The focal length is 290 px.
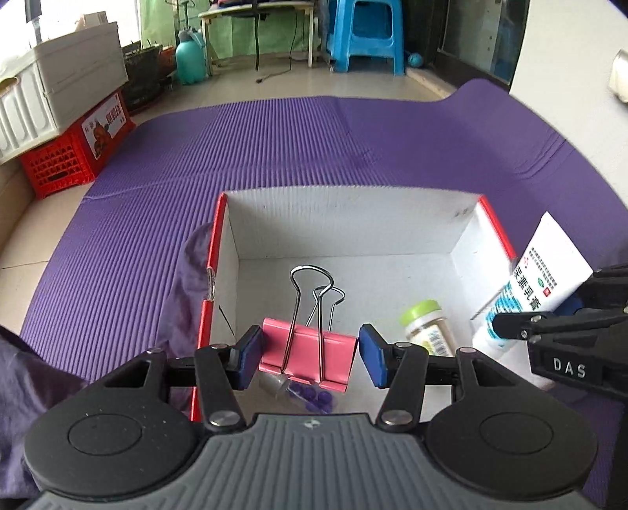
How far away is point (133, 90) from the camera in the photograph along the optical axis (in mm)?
797

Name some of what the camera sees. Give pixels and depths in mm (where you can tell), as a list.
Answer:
- purple mat (165, 165): 547 mm
- box (355, 230): 315 mm
- tube (534, 290)
- dark purple cloth (185, 290): 328 mm
- green cap (420, 310): 269 mm
- pink binder clip (304, 351): 137 mm

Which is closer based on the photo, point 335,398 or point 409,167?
point 335,398

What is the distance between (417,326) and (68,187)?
0.805 m

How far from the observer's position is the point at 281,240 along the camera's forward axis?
32.0 centimetres

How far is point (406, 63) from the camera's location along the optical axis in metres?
1.122

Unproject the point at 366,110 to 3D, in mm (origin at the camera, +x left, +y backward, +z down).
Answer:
(-152, -727, -411)

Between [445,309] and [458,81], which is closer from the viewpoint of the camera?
[445,309]

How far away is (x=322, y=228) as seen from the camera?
310 millimetres

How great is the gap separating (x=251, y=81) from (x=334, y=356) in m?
1.147

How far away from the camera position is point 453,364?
8.8cm

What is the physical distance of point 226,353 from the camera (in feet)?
0.344

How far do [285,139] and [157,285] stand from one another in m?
0.412

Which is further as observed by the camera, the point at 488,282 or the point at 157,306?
the point at 157,306

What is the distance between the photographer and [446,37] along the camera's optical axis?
3.148 feet

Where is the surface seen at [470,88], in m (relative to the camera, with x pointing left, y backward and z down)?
(-0.514, -0.724, -0.550)

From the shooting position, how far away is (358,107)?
742 mm

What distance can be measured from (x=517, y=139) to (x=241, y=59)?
50.65 inches
